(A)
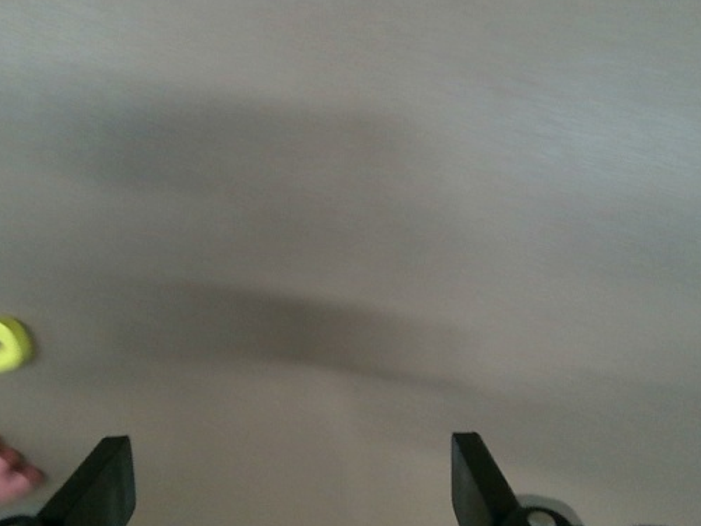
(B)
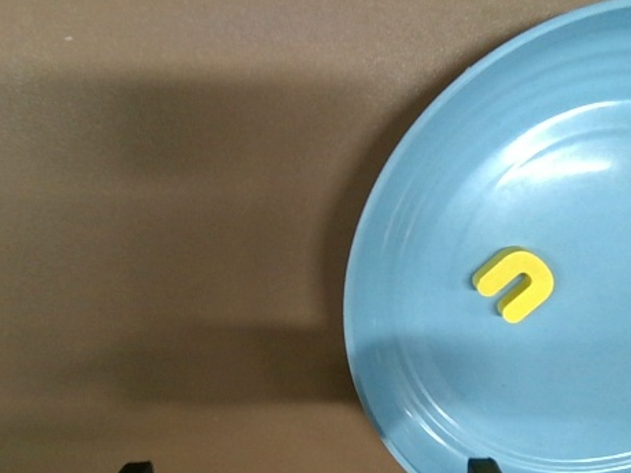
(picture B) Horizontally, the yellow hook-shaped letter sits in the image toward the right.
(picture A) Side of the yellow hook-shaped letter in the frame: left.
